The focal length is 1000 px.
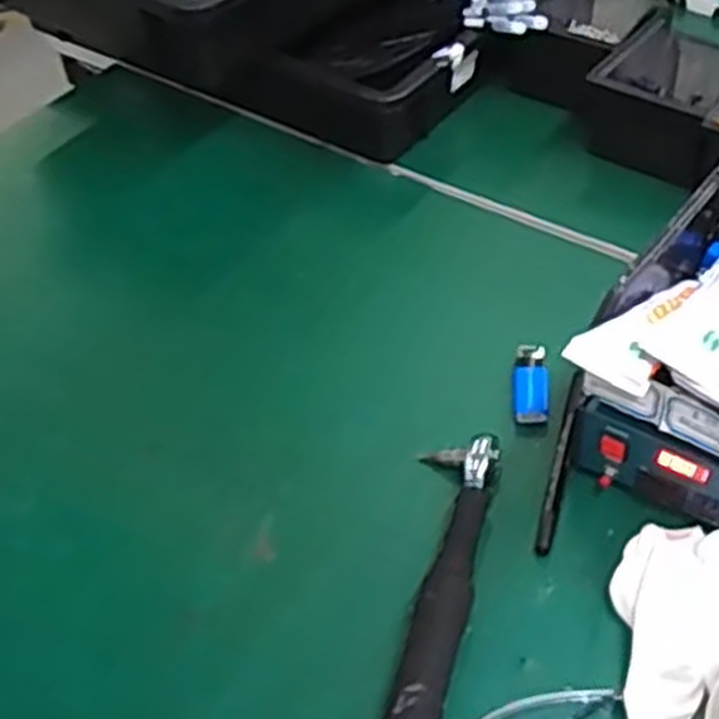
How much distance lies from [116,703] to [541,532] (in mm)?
240

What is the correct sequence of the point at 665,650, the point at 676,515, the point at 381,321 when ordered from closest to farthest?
the point at 665,650
the point at 676,515
the point at 381,321

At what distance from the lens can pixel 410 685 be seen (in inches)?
19.77

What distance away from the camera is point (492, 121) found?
88.6 cm

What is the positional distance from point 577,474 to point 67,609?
294 millimetres

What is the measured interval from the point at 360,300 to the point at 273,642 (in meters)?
0.28

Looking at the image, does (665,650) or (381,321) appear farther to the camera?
(381,321)

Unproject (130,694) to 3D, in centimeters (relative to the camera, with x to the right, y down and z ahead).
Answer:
(-11.2, 16.9, 54.2)

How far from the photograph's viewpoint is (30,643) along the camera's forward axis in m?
0.56

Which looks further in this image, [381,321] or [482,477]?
[381,321]

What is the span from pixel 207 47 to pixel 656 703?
1.836 ft

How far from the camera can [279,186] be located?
0.85m

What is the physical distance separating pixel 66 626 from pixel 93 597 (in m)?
0.02

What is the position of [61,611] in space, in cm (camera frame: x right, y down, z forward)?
(-15.5, 13.4, 57.8)

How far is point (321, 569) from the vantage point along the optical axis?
0.59 meters

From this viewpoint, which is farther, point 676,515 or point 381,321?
point 381,321

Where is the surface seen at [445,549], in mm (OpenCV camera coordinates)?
(49, 105, 560)

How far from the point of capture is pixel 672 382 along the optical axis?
0.51m

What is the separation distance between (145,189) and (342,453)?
12.98 inches

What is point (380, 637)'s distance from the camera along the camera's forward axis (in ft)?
1.79

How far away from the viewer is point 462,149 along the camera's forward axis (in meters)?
0.87

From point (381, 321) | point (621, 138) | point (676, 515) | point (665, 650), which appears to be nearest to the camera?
point (665, 650)

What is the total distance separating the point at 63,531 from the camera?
2.004ft
